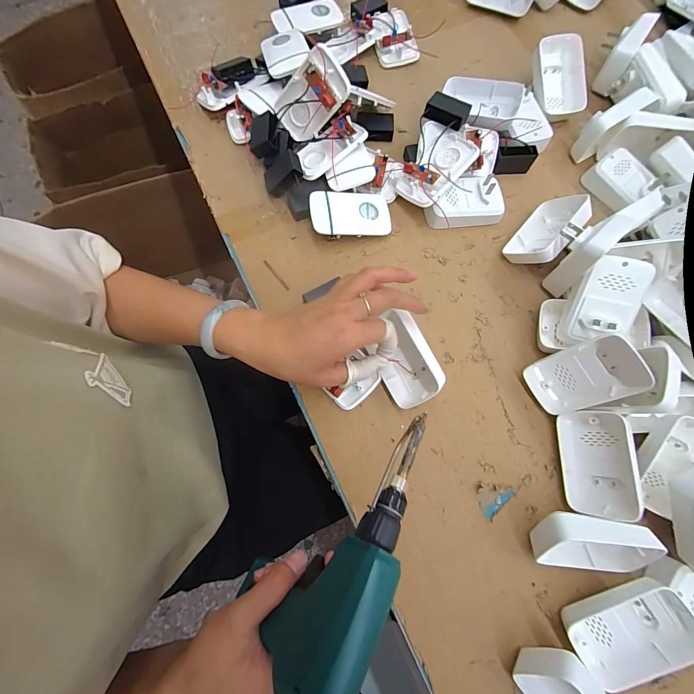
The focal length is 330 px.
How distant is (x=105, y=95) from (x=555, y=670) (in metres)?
1.446

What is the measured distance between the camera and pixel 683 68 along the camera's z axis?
406mm

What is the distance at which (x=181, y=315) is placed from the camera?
0.316m

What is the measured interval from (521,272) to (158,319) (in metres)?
0.410

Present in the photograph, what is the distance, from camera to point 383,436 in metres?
0.340

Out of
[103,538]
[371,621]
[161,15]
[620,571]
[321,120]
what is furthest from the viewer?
[161,15]

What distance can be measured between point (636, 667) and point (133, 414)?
0.466 metres

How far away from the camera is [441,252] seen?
39.9 cm

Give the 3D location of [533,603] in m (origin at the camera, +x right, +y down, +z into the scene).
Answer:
(0.175, 0.241, 0.309)

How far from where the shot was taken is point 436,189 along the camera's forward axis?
1.244ft

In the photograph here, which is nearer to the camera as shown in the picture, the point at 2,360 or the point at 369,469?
the point at 2,360

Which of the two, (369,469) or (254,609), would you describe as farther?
(369,469)

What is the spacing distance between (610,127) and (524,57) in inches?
6.91

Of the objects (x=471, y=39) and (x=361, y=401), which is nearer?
(x=361, y=401)

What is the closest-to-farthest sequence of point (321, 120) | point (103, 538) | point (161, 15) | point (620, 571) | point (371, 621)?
point (371, 621) < point (103, 538) < point (620, 571) < point (321, 120) < point (161, 15)

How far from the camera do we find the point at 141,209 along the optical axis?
2.832ft

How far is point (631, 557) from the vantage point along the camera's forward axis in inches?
11.99

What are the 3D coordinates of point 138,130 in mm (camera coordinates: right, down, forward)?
(-658, -681, 1020)

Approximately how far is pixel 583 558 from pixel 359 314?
317mm

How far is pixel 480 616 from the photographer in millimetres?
306

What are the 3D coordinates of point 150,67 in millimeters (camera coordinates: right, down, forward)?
(-276, -391, 453)

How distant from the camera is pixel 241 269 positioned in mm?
389

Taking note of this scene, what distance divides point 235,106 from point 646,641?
2.340ft
